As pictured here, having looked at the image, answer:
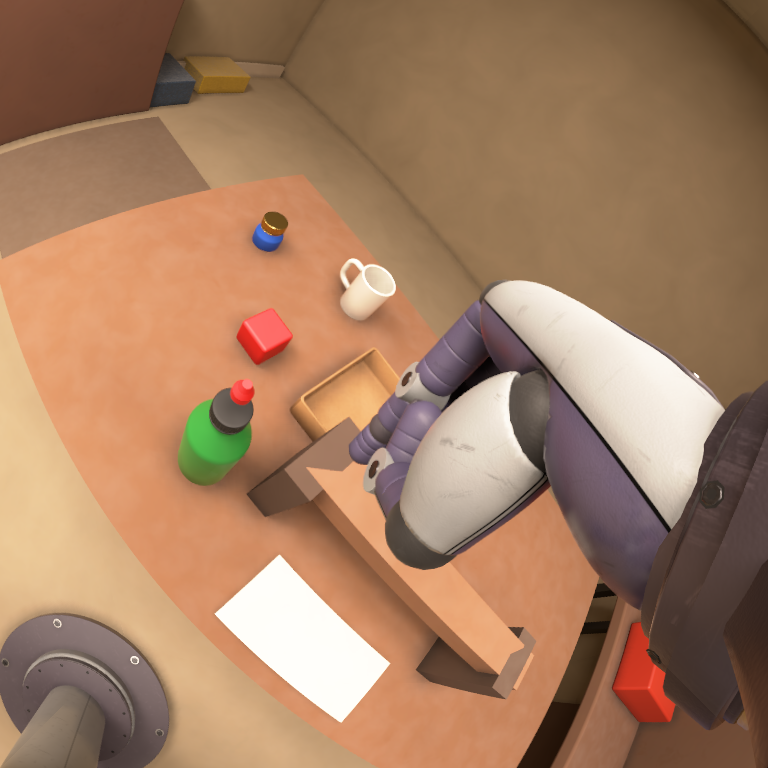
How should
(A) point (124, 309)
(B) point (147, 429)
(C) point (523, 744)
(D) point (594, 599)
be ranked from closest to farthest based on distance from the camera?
(B) point (147, 429)
(A) point (124, 309)
(C) point (523, 744)
(D) point (594, 599)

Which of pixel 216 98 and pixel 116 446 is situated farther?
pixel 216 98

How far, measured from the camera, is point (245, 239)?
64.2cm

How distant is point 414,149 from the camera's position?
7.532 ft

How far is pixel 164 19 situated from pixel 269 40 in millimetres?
1346

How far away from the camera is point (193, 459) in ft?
1.159

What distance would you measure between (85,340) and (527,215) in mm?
2360

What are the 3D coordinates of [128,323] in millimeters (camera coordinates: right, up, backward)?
(-369, 87, -460)

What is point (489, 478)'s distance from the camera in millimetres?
81

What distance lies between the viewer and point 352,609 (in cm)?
47.7

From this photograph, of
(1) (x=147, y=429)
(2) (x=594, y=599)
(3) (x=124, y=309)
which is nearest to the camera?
(1) (x=147, y=429)

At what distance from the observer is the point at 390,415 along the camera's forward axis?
16.3cm

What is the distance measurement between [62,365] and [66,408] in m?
0.062

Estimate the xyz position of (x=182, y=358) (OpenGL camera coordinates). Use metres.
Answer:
(-0.288, 0.036, -0.492)

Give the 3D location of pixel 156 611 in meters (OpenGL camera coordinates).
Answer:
(-0.670, -0.670, -0.843)

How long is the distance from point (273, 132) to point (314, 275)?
2.087 meters

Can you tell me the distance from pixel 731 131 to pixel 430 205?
205.2cm

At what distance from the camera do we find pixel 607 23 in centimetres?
116.4

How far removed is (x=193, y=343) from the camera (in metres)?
0.511

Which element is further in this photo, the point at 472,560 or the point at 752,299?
the point at 752,299

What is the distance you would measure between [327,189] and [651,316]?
83.98 inches

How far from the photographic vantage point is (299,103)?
2428 mm

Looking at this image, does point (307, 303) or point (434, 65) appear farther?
point (434, 65)
